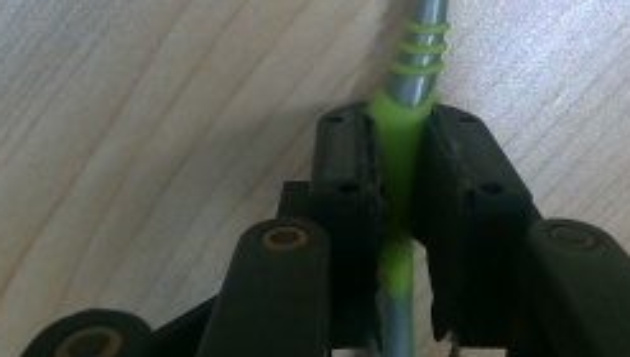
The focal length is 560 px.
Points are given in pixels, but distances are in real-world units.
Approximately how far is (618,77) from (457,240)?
5.6 centimetres

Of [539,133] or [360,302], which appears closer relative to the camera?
[360,302]

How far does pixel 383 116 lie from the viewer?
0.09m

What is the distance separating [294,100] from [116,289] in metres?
0.05

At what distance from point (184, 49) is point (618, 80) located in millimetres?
82

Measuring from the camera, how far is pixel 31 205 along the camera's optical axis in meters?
0.11

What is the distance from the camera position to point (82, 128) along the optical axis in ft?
0.34

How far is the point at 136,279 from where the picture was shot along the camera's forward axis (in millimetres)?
116

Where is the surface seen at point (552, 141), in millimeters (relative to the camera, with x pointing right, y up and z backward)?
(47, 7, -107)

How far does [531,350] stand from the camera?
0.07m

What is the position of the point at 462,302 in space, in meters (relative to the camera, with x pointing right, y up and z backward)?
(0.020, -0.017, -0.077)

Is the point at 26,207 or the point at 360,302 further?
the point at 26,207

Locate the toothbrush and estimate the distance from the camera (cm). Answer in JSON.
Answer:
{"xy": [422, 21], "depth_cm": 8.8}

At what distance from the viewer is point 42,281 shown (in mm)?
116

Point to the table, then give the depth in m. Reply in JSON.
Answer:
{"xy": [62, 21], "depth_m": 0.098}

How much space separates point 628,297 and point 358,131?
0.139 ft

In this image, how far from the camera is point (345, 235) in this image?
7.5 centimetres

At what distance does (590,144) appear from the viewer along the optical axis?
0.11 m

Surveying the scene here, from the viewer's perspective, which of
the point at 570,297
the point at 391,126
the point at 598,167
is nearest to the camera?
the point at 570,297
